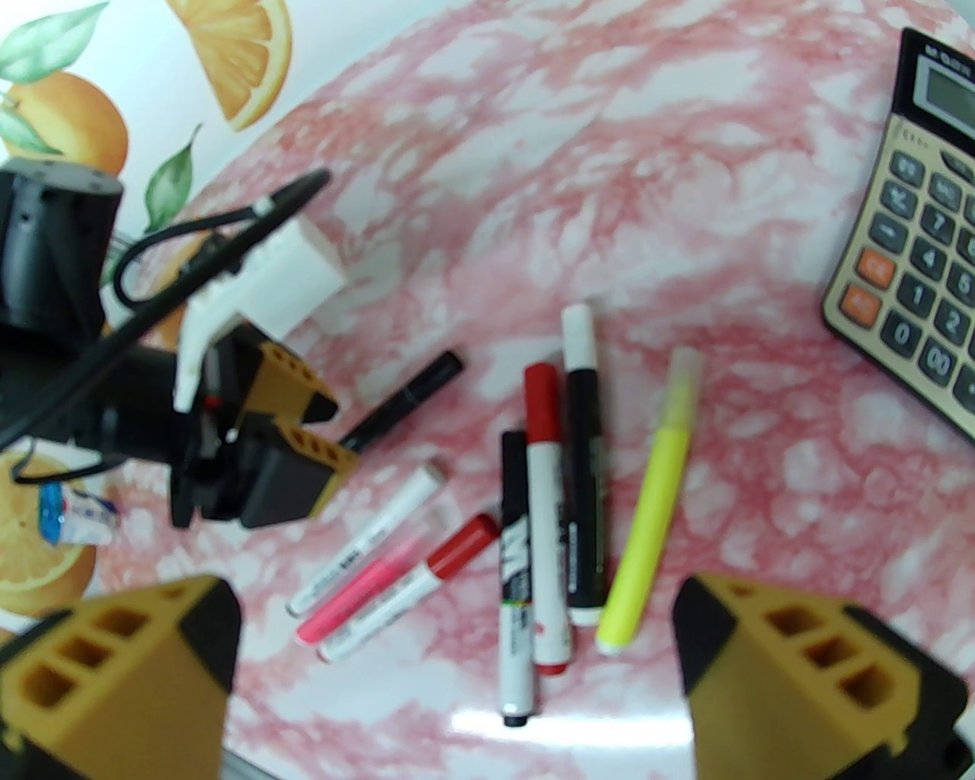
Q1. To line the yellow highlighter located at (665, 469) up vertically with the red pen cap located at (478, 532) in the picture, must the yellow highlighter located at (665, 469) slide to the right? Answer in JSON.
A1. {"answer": "no"}

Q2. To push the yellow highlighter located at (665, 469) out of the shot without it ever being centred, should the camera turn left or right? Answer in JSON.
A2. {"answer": "left"}

